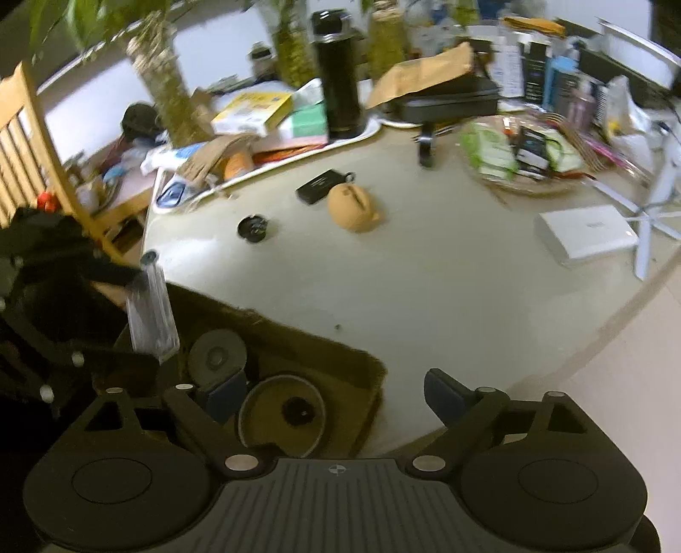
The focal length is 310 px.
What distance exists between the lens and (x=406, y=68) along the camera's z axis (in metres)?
0.45

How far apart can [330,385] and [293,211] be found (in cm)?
25.7

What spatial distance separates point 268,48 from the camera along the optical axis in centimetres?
71.6

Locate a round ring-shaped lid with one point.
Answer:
(281,413)

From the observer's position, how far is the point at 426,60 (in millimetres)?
439

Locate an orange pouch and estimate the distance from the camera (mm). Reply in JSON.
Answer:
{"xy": [356, 209], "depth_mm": 356}

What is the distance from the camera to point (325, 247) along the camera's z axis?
0.38m

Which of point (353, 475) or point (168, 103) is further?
point (168, 103)

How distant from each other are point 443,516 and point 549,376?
0.937 ft

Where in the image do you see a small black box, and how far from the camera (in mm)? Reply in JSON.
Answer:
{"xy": [319, 185], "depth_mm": 430}

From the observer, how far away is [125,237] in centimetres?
85.3

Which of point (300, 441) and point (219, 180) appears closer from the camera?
point (300, 441)

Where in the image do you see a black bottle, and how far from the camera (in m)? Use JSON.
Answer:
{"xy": [341, 72], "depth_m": 0.422}

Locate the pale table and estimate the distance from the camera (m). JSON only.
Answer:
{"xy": [426, 289], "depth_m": 0.326}

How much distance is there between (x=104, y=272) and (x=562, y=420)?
25.4 centimetres

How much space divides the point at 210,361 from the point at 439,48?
29.79 inches

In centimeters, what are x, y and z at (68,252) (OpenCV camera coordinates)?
(-18.0, -2.9, 15.7)

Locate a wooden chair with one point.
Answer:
(38,149)

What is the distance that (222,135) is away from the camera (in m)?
0.47

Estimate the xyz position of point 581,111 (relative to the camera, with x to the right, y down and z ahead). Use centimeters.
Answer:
(49.3, -37.1, 41.5)

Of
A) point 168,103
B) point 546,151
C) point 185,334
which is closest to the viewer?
point 185,334

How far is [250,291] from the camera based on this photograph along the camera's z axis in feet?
1.18

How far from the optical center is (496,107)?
0.46 meters
